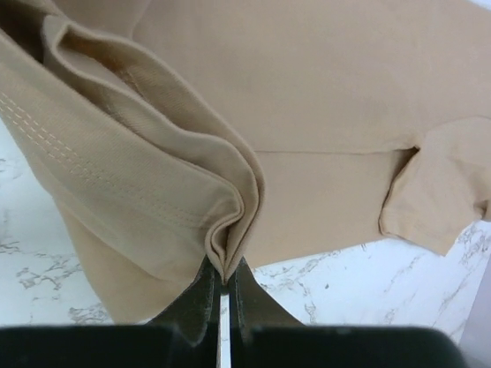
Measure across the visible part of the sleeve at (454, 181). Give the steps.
Actual size ≈ 15.6 cm
Opposite edges: (431, 250), (477, 117)
Size in pixels = sqrt((477 - 431)^2 + (250 - 117)^2) = 141 px
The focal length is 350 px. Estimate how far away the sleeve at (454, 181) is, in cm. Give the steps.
Distance from the camera = focal length * actual size / size in pixels = 350 * 15.6 / 141 = 38.7 cm
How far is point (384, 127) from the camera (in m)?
0.288
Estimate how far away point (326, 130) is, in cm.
25.8
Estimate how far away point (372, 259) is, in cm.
36.3
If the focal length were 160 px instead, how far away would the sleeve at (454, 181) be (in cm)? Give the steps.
Distance from the camera = focal length * actual size / size in pixels = 160 * 15.6 / 141 = 17.7 cm
